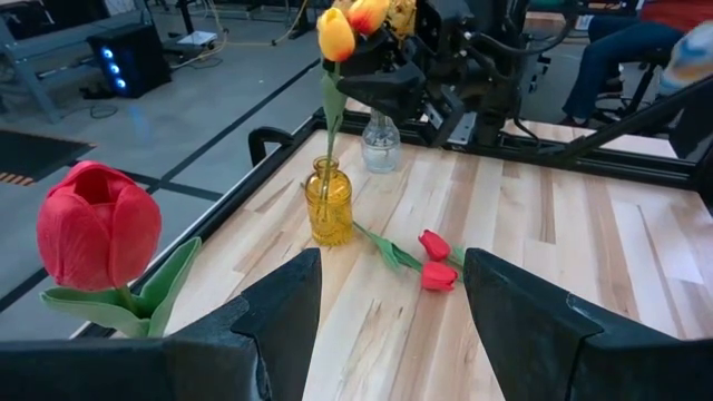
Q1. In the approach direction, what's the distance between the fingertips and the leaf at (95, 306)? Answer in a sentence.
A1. The approach depth from the fingertips to the leaf at (95, 306) is about 2.4 cm.

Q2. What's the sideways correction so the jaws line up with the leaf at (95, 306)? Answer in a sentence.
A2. Seen from the wrist camera, the leaf at (95, 306) is offset from the fingertips by 11.7 cm to the left.

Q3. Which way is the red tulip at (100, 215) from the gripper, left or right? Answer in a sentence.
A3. With the gripper as reference, the red tulip at (100, 215) sits to the left.

